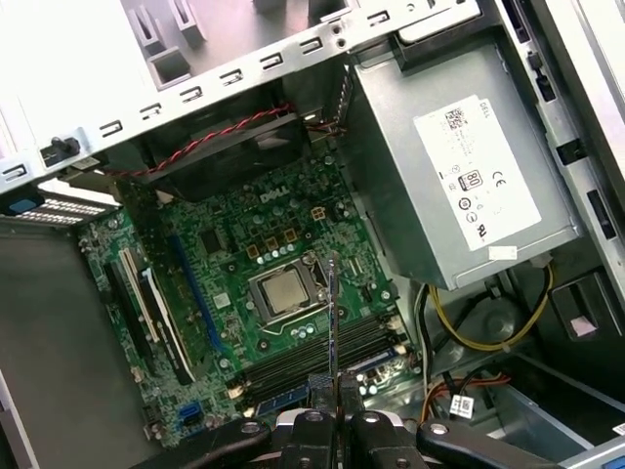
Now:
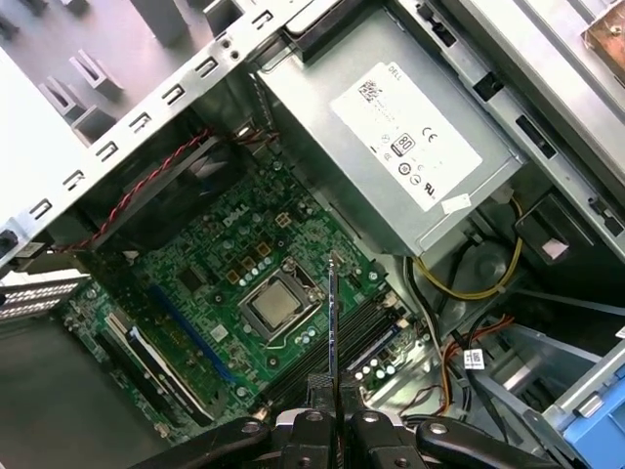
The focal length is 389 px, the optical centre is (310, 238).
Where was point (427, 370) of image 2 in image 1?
[406, 402]
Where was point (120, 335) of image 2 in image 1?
[128, 272]
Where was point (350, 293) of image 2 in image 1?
[357, 304]
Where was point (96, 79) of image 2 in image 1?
[185, 22]
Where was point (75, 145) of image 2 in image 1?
[144, 78]
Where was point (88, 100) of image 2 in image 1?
[170, 39]
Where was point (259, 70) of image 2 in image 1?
[357, 65]
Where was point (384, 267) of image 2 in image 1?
[397, 289]
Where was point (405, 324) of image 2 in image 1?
[402, 351]
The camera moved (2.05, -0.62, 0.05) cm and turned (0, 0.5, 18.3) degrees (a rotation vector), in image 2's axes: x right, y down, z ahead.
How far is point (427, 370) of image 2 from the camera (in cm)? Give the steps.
Match in image 1: (406, 402)
Lens distortion: small
Without the rotation = (406, 402) rotated by (0, -0.5, -18.3) degrees = (449, 364)
Shift in x = 449 - 427 = 22 px
Pixels from centre = 449 - 310 = 139 px
Depth = (focal length × move right - pixels from centre × move ahead) / shift = (389 × 2.05 - 139 × 0.05) / 22 = (797.45 - 6.95) / 22 = 790.5 / 22 = 35.9 cm
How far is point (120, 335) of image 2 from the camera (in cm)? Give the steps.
Match in image 1: (128, 272)
Lens distortion: small
Without the rotation = (128, 272) rotated by (0, -0.5, -18.3) degrees = (144, 328)
Shift in x = 144 - 120 = 24 px
Pixels from centre = 144 - 310 = -166 px
Depth = (focal length × move right - pixels from centre × move ahead) / shift = (389 × 2.05 - (-166) × 0.05) / 24 = (797.45 - (-8.3)) / 24 = 805.75 / 24 = 33.6 cm
